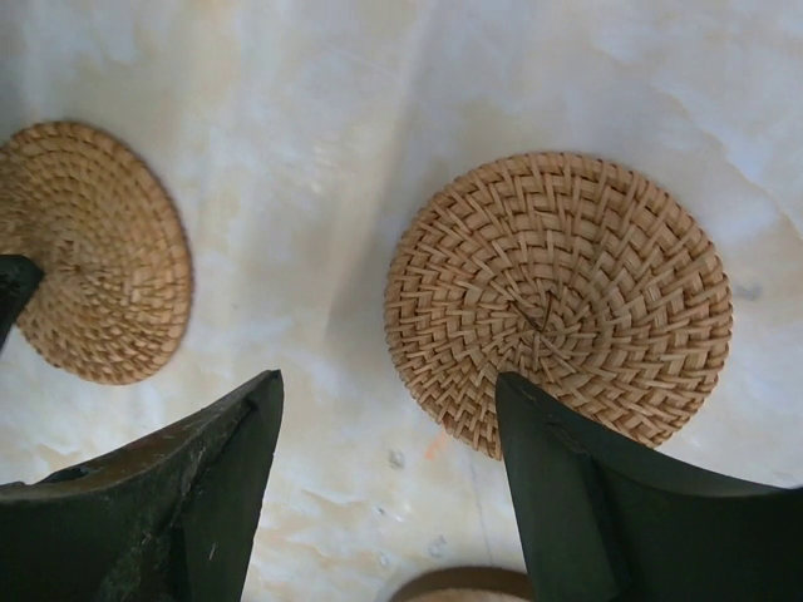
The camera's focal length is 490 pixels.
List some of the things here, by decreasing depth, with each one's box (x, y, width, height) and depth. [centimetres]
brown round object: [0, 122, 192, 262], 19.6 cm
round woven rattan coaster: [385, 153, 348, 306], 13.8 cm

